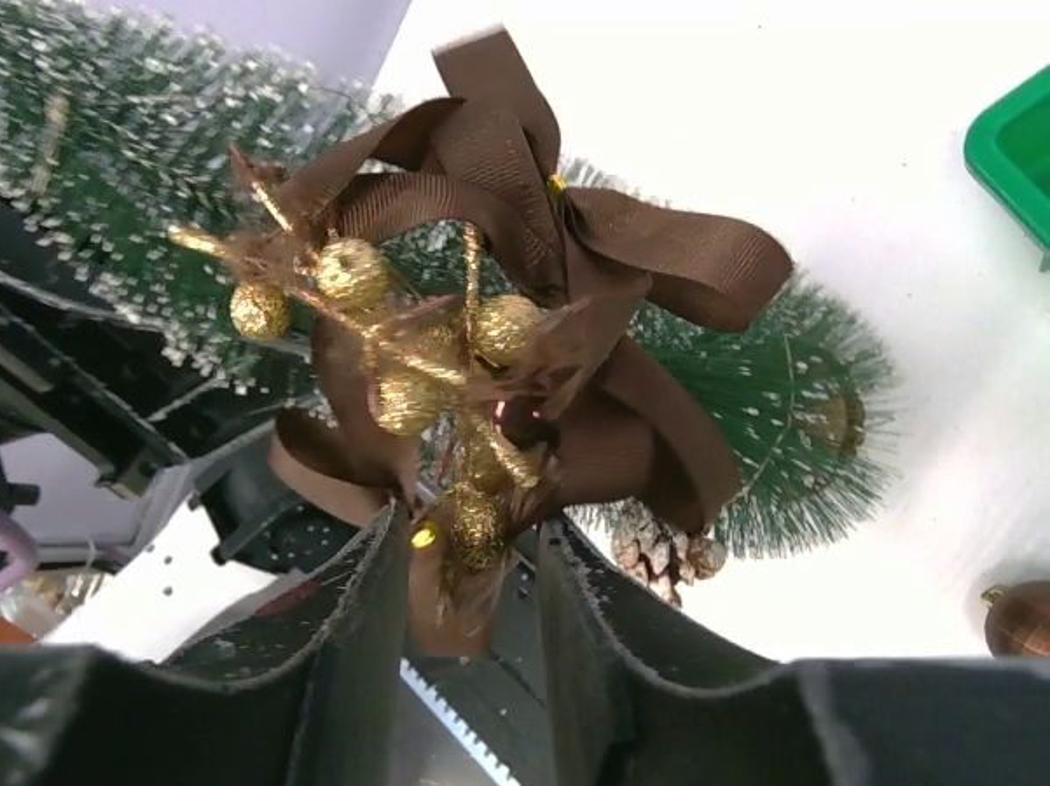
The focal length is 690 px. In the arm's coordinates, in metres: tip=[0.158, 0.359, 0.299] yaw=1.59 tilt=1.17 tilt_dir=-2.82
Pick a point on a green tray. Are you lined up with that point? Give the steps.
Green tray: at (1008, 135)
Where the gripper would land if lowered straight down: (501, 520)
Offset right in the picture ≈ 0.123 m
Offset up in the picture ≈ 0.172 m
Picture right, in the arm's axes = (cos(yaw), sin(yaw)) = (cos(1.59), sin(1.59)) = (-0.019, 1.000)
Picture up, in the arm's axes = (-sin(yaw), cos(yaw)) = (-1.000, -0.019)
Move = offset right × picture right + offset up × picture up = 0.123 × (-0.019, 1.000) + 0.172 × (-1.000, -0.019) = (-0.174, 0.120) m
Goal = tip + move = (0.158, 0.359) + (-0.174, 0.120) = (-0.016, 0.479) m
Distance to move = √((-0.174)² + 0.120²) = 0.211 m
Lined up (within 0.02 m)? 0.211 ≥ 0.02, so no
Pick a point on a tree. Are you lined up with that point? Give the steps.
Tree: at (112, 112)
Where the gripper would land if lowered straight down: (501, 520)
Offset right in the picture ≈ -0.056 m
Offset up in the picture ≈ 0.087 m
Picture right, in the arm's axes = (cos(yaw), sin(yaw)) = (cos(1.59), sin(1.59)) = (-0.019, 1.000)
Picture up, in the arm's axes = (-sin(yaw), cos(yaw)) = (-1.000, -0.019)
Move = offset right × picture right + offset up × picture up = -0.056 × (-0.019, 1.000) + 0.087 × (-1.000, -0.019) = (-0.086, -0.058) m
Goal = tip + move = (0.158, 0.359) + (-0.086, -0.058) = (0.072, 0.301) m
Distance to move = √((-0.086)² + (-0.058)²) = 0.104 m
Lined up (within 0.02 m)? 0.104 ≥ 0.02, so no
